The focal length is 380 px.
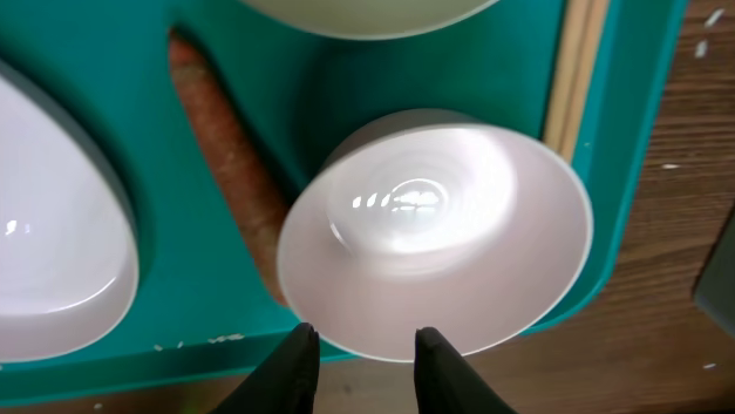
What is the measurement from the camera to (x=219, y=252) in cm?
20.1

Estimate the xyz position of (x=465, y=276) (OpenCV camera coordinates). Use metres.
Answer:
(0.051, 0.036, 0.195)

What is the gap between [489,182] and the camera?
17.8cm

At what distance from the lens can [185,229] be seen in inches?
7.55

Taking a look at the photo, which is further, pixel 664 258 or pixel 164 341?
pixel 164 341

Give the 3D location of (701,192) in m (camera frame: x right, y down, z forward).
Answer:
(0.171, -0.007, 0.193)

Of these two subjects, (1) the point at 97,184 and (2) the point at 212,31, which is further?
(1) the point at 97,184

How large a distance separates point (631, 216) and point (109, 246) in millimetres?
269

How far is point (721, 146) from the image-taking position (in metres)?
0.18

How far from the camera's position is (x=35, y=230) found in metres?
0.18

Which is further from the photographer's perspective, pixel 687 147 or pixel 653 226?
pixel 653 226

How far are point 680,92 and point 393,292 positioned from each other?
0.522 ft

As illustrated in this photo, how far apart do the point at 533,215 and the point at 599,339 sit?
5.97 inches

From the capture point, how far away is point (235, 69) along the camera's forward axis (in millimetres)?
150

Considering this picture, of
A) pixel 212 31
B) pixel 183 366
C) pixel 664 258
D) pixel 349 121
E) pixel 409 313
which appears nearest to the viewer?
pixel 212 31

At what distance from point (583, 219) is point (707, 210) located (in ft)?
0.38

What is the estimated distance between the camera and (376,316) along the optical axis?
191 millimetres

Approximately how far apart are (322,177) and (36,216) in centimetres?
14.6

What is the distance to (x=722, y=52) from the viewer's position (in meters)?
0.15

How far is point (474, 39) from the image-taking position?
0.15 m

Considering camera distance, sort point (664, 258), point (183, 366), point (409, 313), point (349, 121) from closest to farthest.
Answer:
point (349, 121), point (409, 313), point (664, 258), point (183, 366)

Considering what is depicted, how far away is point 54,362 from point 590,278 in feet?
1.11

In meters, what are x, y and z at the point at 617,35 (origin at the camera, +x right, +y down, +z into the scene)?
(0.096, -0.066, 0.145)
